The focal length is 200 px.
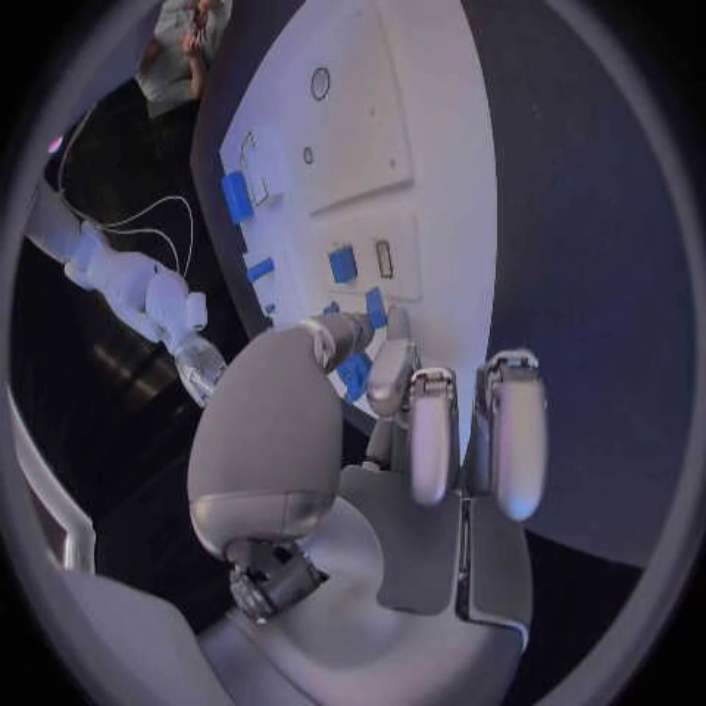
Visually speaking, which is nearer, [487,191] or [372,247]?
[487,191]

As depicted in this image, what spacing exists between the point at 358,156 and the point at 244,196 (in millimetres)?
213

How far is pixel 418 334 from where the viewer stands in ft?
0.547

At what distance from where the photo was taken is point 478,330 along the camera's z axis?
0.128m

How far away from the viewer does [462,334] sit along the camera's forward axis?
138 millimetres

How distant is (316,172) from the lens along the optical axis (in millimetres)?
143

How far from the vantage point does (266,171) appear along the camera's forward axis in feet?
0.582

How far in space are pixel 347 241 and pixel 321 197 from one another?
4.1cm

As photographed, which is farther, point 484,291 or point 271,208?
point 271,208

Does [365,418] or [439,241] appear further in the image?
[365,418]

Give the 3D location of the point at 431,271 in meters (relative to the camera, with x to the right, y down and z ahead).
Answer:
(0.055, -0.047, 0.132)

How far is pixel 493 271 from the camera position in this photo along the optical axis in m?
0.104

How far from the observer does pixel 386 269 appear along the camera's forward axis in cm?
14.7

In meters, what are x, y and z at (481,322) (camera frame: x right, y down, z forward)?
(0.089, -0.017, 0.124)

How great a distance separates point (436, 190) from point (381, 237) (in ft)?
0.155

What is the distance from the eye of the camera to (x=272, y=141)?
15.3 centimetres
